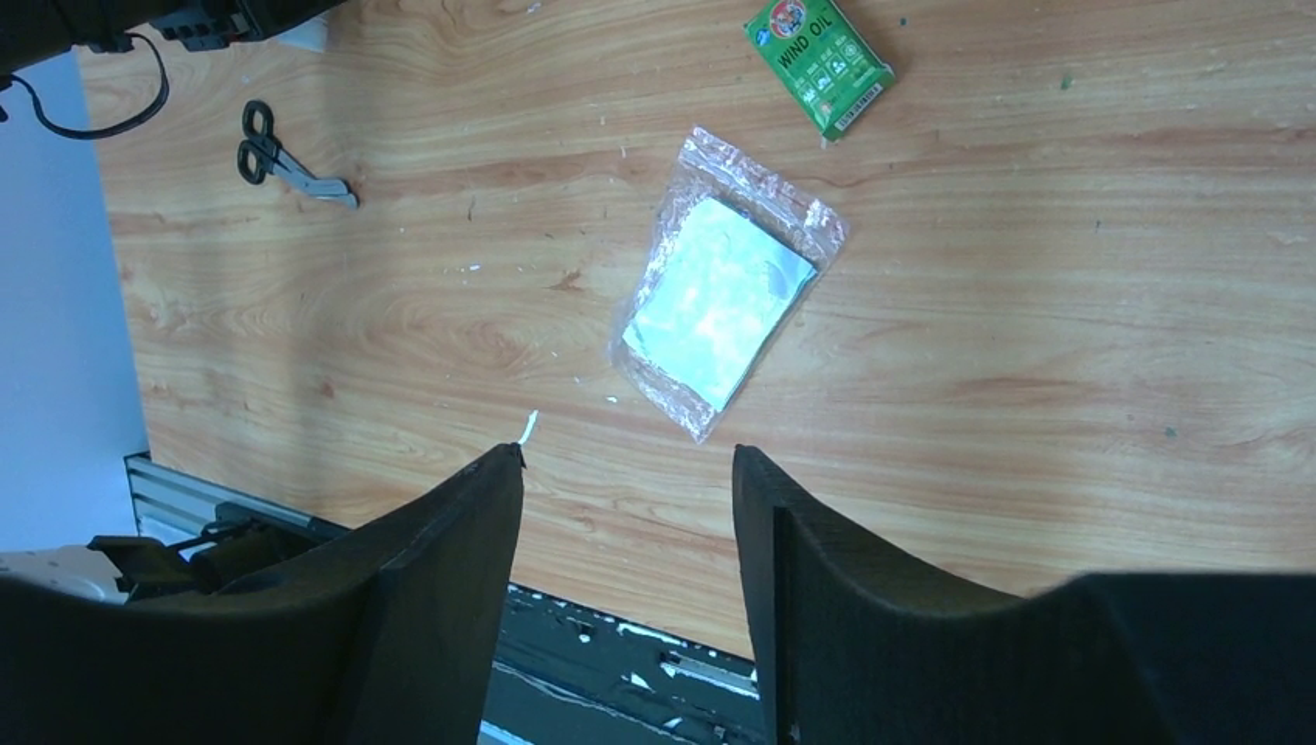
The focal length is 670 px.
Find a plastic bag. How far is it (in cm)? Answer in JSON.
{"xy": [747, 233], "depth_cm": 31.3}
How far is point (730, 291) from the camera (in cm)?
32.2
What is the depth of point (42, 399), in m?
0.68
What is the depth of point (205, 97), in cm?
54.1
